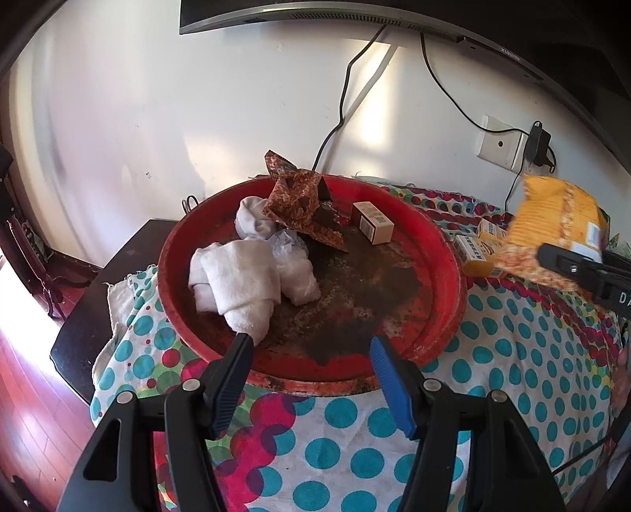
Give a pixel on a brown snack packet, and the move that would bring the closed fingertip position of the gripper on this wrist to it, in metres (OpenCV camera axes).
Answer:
[296, 196], offset (-0.014, -0.109, 0.100)

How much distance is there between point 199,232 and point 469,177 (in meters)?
0.46

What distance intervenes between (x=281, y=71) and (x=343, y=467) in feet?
1.68

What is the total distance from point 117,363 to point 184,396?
17.4cm

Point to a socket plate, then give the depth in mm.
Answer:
[501, 145], 289 mm

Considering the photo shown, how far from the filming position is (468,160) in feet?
1.11

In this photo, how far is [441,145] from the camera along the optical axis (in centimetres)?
33.8

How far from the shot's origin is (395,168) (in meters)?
0.39

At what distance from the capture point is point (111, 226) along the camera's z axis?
2.184 ft

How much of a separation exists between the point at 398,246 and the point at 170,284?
26.6 cm

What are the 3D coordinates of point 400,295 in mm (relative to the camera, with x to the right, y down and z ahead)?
(94, 25, 241)

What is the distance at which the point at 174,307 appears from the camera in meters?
0.17

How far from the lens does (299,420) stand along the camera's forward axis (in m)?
0.15

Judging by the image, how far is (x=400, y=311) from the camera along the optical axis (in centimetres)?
22.6

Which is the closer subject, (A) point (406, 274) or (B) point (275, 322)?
(B) point (275, 322)

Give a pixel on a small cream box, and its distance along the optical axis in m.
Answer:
(373, 222), 0.283 m

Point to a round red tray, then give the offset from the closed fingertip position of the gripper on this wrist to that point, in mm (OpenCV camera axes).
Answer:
(445, 252), offset (157, -57, 119)

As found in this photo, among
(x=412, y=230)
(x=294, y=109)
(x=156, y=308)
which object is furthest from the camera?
(x=294, y=109)

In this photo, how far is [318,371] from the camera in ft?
0.59

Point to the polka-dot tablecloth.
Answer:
(355, 440)

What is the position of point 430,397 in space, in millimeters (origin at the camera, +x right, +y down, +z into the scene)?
(40, 42, 66)

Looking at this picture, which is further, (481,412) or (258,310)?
(258,310)
